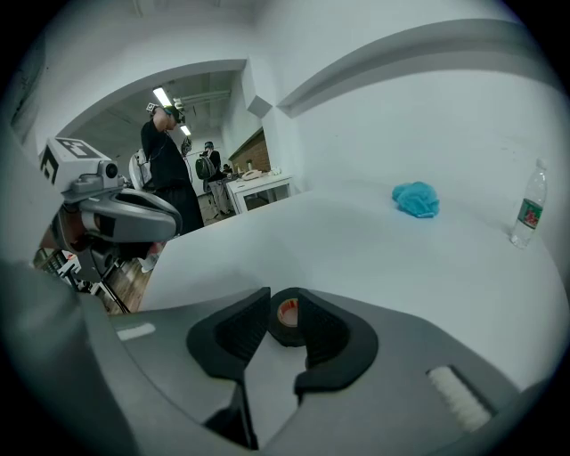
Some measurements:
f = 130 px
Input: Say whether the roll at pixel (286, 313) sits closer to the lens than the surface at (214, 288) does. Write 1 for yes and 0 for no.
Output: 1
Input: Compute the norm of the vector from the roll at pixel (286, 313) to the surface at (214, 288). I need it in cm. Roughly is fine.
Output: 15 cm
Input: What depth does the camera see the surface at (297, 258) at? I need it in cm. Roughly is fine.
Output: 25 cm
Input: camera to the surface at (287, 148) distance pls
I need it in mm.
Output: 1279 mm
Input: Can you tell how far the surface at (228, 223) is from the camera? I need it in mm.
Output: 463 mm
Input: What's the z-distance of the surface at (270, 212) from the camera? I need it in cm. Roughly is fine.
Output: 48 cm
